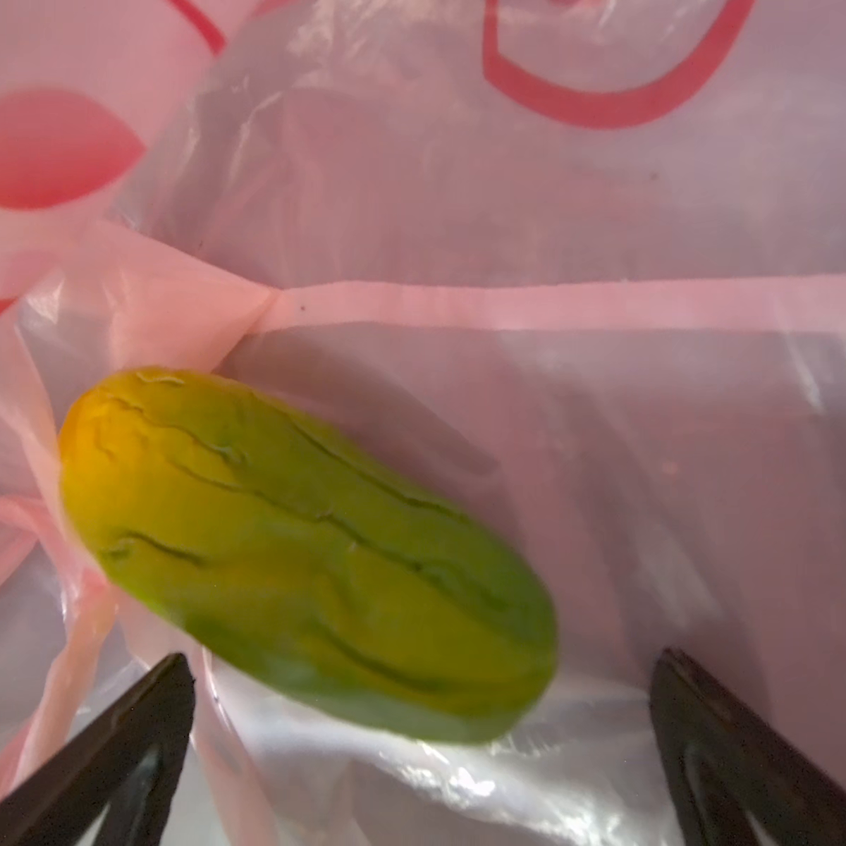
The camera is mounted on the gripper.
Operator: Is the plastic bag at [773, 445] left or right of the gripper, and by how much, in centimeters? A rough figure will do. Just the number. Use signs: + is right.
Robot: 7
Operator: Compute the displacement from the fingertips to the yellow-green fruit at [167, 450] in the end-effector frame. Measure in centimeters. A rough figure will do. Just the number. Count right and up and forward as positive.
Robot: [-5, 4, 2]
Operator: How far vertically does the plastic bag at [773, 445] sit from the gripper's forward line, in the gripper's own frame, in centimeters? A rough figure will do. Just the number. Use signs: + is up.
Robot: 4
